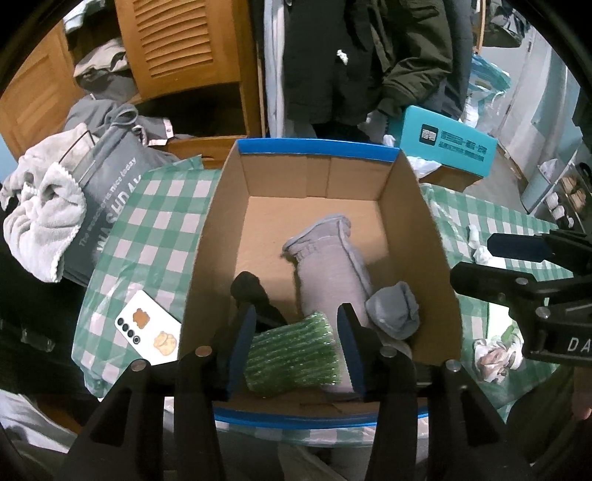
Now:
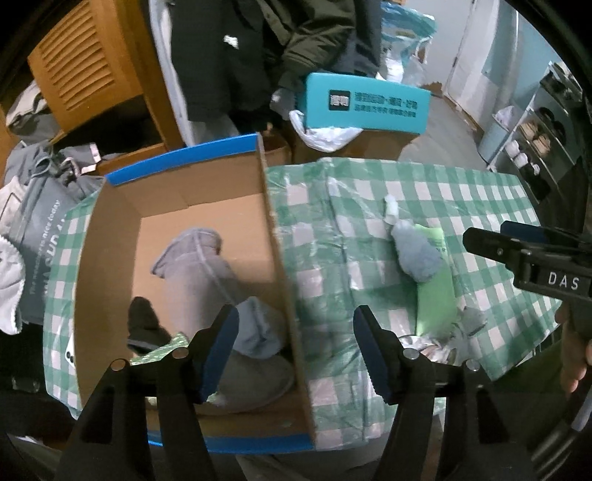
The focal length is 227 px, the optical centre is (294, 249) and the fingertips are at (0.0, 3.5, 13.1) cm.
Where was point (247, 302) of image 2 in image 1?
[397, 286]
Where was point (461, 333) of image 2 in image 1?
[519, 340]
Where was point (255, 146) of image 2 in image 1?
[394, 158]
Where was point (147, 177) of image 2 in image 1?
[284, 156]
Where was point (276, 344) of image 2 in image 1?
[416, 325]
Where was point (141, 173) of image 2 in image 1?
[280, 150]
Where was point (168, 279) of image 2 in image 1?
[308, 256]
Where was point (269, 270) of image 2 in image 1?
[389, 266]
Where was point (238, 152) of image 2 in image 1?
[378, 159]
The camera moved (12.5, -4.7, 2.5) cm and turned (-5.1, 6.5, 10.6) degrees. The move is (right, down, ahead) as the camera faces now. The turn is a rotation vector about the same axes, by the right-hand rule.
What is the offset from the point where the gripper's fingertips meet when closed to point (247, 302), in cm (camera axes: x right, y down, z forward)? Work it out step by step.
Match in image 1: (397, 286)
Lens distortion: too large to triangulate
Estimated depth ≈ 19.8 cm
Right of the camera ≈ -4.2 cm
Down from the camera ≈ 4.8 cm
From the fingertips = (right, down, depth) − fingertips = (-4.2, 4.8, 19.8) − (0.0, 3.5, 13.1) = (-4.2, 1.3, 6.7) cm
Between the fingers? no
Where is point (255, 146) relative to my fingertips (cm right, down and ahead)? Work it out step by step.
Match in image 1: (394, 158)
Lens distortion: too large to triangulate
Estimated depth ≈ 24.7 cm
Right of the camera ≈ -4.7 cm
Down from the camera ≈ -12.1 cm
From the fingertips = (right, down, depth) − fingertips = (-4.7, -12.1, 24.7) − (0.0, 3.5, 13.1) = (-4.7, -15.6, 11.6) cm
Between the fingers? no
